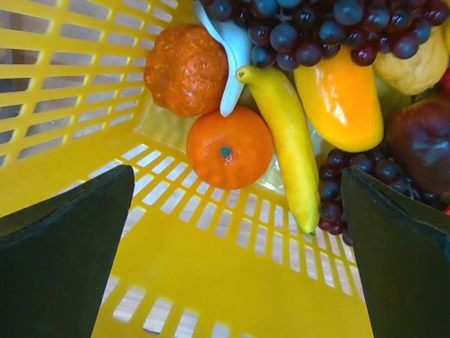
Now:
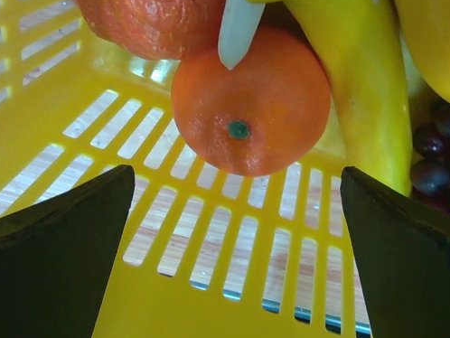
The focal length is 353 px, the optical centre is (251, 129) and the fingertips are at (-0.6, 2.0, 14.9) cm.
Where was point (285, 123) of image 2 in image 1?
[250, 149]
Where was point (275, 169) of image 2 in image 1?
[243, 180]
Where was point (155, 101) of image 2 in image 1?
[169, 153]
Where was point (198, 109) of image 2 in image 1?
[206, 140]
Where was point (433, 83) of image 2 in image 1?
[320, 132]
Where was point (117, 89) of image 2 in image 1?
[147, 143]
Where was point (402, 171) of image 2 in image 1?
[313, 187]
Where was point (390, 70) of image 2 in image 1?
[301, 129]
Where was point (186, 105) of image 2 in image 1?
[198, 139]
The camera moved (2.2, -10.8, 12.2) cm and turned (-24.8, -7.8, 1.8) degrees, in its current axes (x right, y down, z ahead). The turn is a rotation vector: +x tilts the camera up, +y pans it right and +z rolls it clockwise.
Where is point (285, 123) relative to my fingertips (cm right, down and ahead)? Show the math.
In image 1: (250, 149)
Lens distortion: small
Corrected for the turn = (250, 149) rotated by (24.8, 7.8, -1.8) degrees = (299, -12)
Parallax in y = -12 − 123 = -135 px
Pixels from centre = -12 − 129 = -141 px
Depth = (focal length × move down − pixels from centre × move ahead) ÷ parallax = (353 × (-10.8) − (-141) × 12.2) ÷ (-135) = (-3812.4 − (-1720.2)) ÷ (-135) = -2092.2 ÷ (-135) = 15.5 cm
Right of the camera = (x − centre x) × depth ÷ focal length = (285 − 251) × 15.5 ÷ 353 = 1.5 cm
Down from the camera = (y − centre y) × depth ÷ focal length = (123 − 129) × 15.5 ÷ 353 = -0.3 cm
From the fingertips = (right, down, depth) − fingertips = (1.5, -0.3, 15.5) − (-0.6, 2.0, 14.9) = (2.1, -2.3, 0.6) cm
Between the fingers? no
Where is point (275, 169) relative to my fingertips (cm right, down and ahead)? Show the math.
In image 1: (243, 180)
Lens distortion: small
Corrected for the turn = (243, 180) rotated by (24.8, 7.8, -1.8) degrees = (292, 23)
Parallax in y = 23 − 169 = -146 px
Pixels from centre = 23 − 129 = -106 px
Depth = (focal length × move down − pixels from centre × move ahead) ÷ parallax = (353 × (-10.8) − (-106) × 12.2) ÷ (-146) = (-3812.4 − (-1293.2)) ÷ (-146) = -2519.2 ÷ (-146) = 17.3 cm
Right of the camera = (x − centre x) × depth ÷ focal length = (275 − 251) × 17.3 ÷ 353 = 1.2 cm
Down from the camera = (y − centre y) × depth ÷ focal length = (169 − 129) × 17.3 ÷ 353 = 2.0 cm
From the fingertips = (right, down, depth) − fingertips = (1.2, 2.0, 17.3) − (-0.6, 2.0, 14.9) = (1.8, 0.0, 2.4) cm
Between the fingers? no
